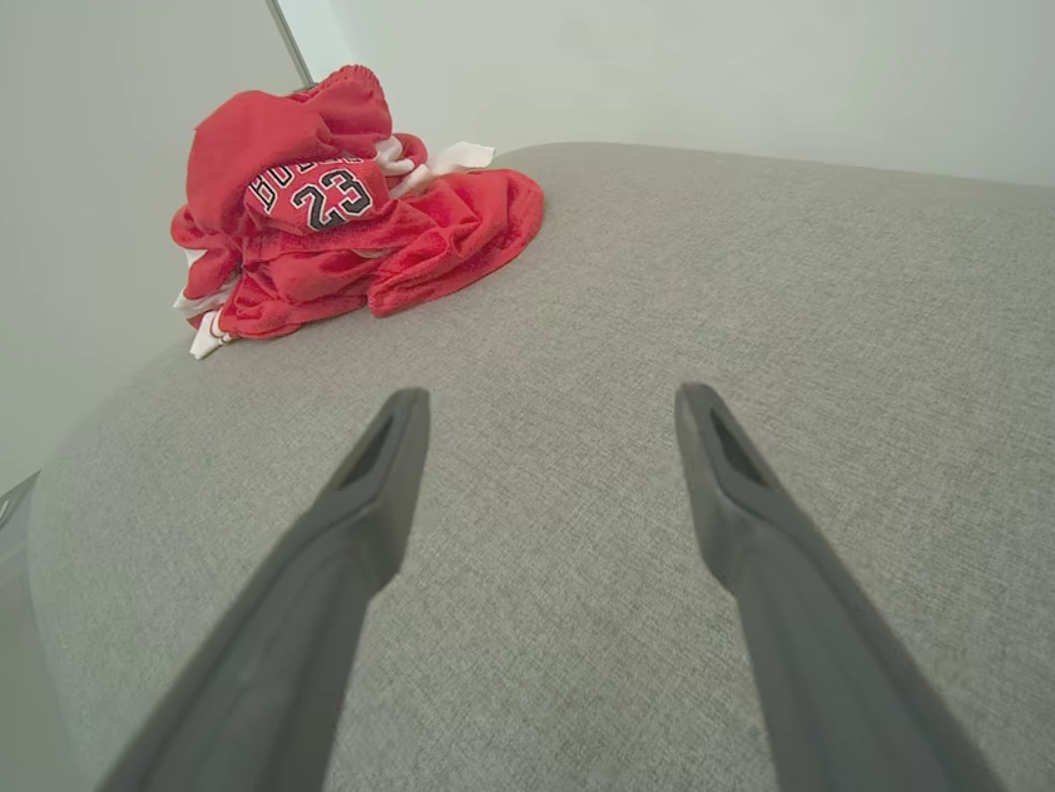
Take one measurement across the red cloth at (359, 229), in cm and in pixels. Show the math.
Physical size ≈ 14.2 cm
Endpoints: (322, 83), (381, 315)
Size in the image = √((381 − 322)² + (315 − 83)²) = 239 px
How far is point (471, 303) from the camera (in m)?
0.325
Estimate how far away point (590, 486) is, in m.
0.210
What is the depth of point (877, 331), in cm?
22.7
